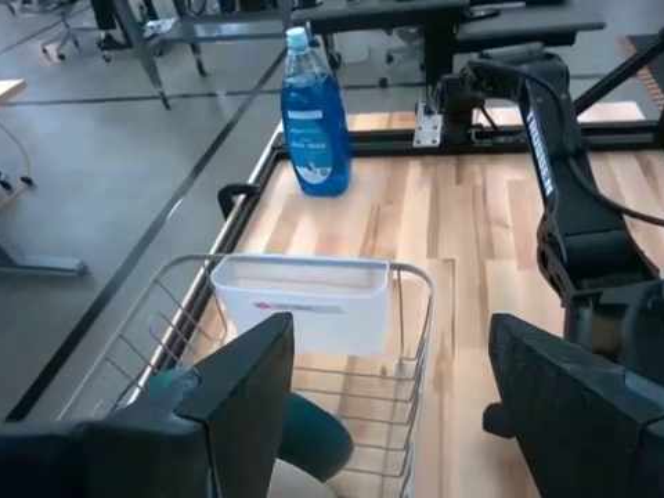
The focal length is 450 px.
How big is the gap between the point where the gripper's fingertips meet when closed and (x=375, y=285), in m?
0.38

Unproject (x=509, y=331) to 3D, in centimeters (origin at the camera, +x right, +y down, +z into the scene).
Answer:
(3.7, 1.7, 9.2)

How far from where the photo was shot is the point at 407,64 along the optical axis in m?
3.22

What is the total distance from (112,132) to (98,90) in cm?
88.8

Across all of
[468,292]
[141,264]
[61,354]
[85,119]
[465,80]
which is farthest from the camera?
[85,119]

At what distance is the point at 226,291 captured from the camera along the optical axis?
0.47m

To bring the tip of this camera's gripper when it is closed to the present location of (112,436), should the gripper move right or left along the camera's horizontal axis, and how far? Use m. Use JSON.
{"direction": "left", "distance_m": 0.034}

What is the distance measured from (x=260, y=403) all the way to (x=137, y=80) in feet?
14.08

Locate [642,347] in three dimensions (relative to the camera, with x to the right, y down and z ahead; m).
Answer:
(0.219, 0.070, 0.302)

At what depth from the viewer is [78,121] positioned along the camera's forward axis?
3402 millimetres

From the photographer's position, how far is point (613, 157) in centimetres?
76.3

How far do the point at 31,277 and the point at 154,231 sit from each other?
1.942 feet

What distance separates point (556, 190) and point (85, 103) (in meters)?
4.06

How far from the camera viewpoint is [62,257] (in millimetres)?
2224

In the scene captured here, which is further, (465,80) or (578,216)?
(465,80)

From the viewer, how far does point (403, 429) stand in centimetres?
48.5

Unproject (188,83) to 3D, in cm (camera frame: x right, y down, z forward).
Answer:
(-112.8, -130.7, 359.8)

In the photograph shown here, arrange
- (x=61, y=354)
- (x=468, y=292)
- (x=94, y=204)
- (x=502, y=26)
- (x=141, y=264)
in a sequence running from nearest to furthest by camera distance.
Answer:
(x=468, y=292) → (x=502, y=26) → (x=61, y=354) → (x=141, y=264) → (x=94, y=204)

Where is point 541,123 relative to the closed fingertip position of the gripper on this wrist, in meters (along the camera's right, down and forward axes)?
(0.191, -0.143, 0.322)

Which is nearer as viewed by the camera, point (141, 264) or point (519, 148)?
point (519, 148)

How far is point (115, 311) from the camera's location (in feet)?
6.27

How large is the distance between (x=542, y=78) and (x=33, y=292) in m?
2.31

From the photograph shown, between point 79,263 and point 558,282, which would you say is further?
point 79,263

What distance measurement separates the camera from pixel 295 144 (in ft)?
2.51

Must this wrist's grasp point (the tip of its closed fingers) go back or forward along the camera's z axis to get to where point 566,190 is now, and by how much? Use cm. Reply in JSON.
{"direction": "forward", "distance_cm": 29.4}

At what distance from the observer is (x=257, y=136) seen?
2794mm

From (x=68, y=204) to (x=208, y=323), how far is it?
2.38m
